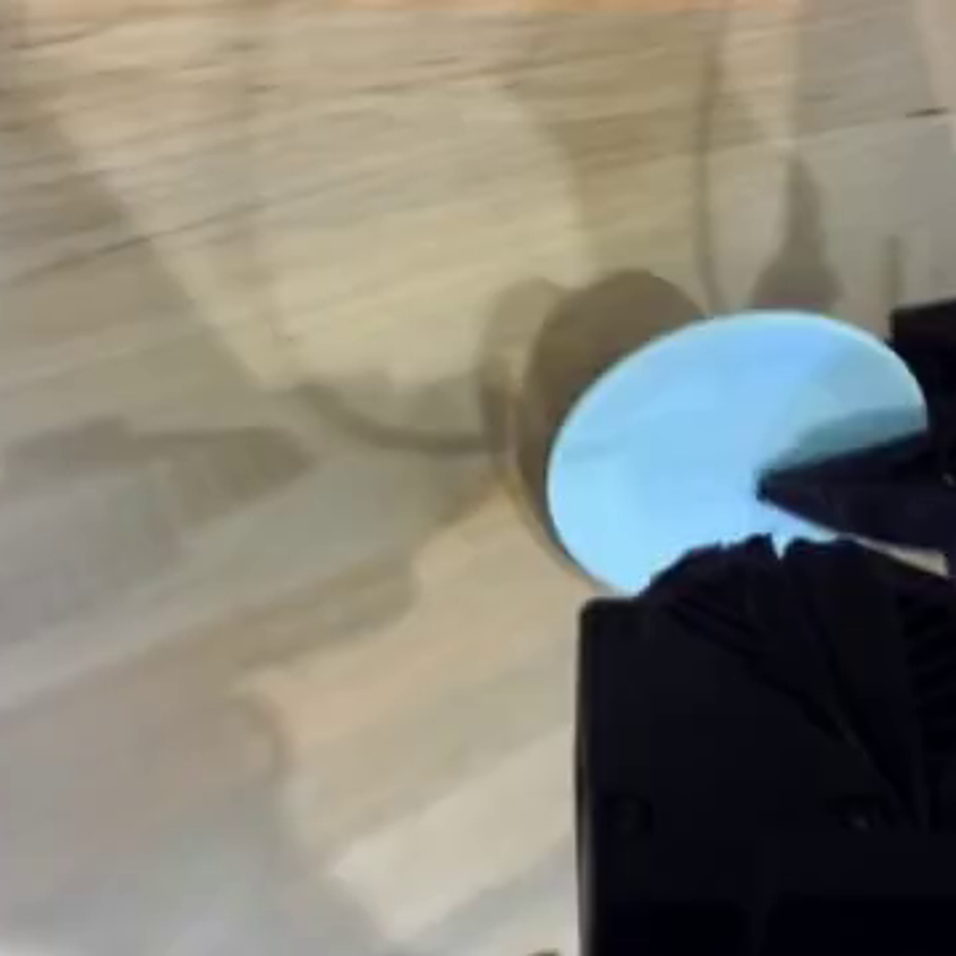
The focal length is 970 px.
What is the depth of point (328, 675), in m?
0.273
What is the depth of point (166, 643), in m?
0.240
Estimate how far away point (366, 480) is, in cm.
26.3
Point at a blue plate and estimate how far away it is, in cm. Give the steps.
Position in the image: (757, 390)
Endpoints: (546, 491), (917, 386)
Size in pixels = √((917 - 546)² + (491 - 386)²) = 386 px
True size ≈ 10.9 cm
Distance = focal length × true size / size in pixels = 970 × 10.9 / 386 = 27.4 cm
